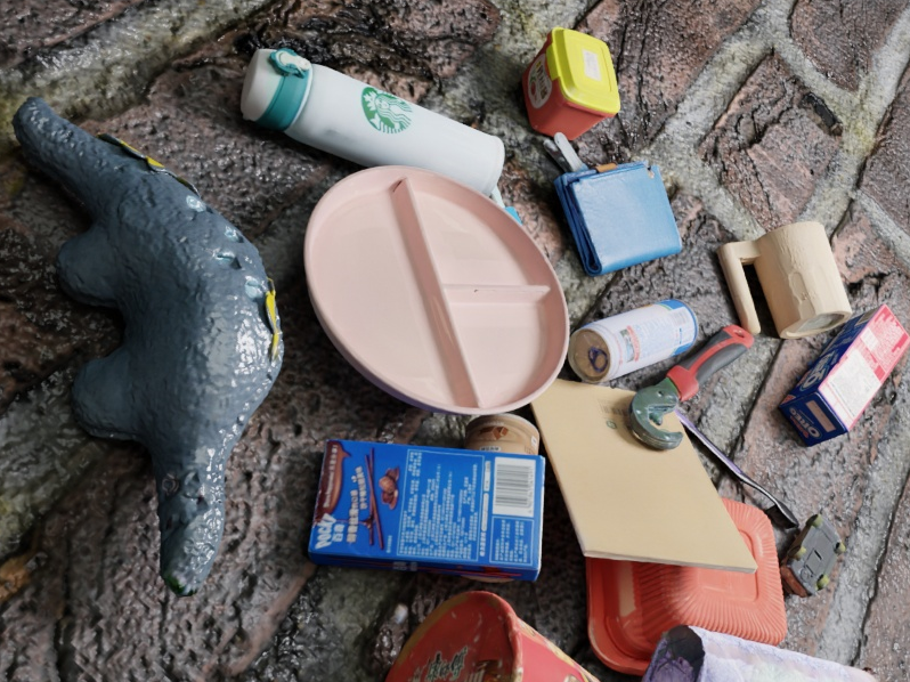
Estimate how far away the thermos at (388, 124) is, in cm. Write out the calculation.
Opposite edges: (245, 76), (498, 182)
Real span parallel to the image plane ≈ 23.0 cm
Span in pixels = sqrt((498 - 245)^2 + (182 - 76)^2) = 274 px
Focal length ≈ 1050 px
Depth = focal length * real span / span in pixels = 1050 * 23.0 / 274 = 88.1 cm
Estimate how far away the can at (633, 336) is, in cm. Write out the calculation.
Opposite edges: (568, 362), (696, 319)
Real span parallel to the image plane ≈ 12.3 cm
Span in pixels = sqrt((696 - 568)^2 + (362 - 319)^2) = 135 px
Depth = focal length * real span / span in pixels = 1050 * 12.3 / 135 = 95.7 cm
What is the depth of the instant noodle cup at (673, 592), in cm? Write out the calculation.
Opposite edges: (587, 607), (778, 565)
Real span parallel to the image plane ≈ 16.0 cm
Span in pixels = sqrt((778 - 587)^2 + (607 - 565)^2) = 196 px
Depth = focal length * real span / span in pixels = 1050 * 16.0 / 196 = 85.7 cm
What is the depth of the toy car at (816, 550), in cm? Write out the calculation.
Opposite edges: (827, 520), (791, 593)
Real span parallel to the image plane ≈ 7.6 cm
Span in pixels = sqrt((827 - 791)^2 + (593 - 520)^2) = 81 px
Depth = focal length * real span / span in pixels = 1050 * 7.6 / 81 = 98.5 cm
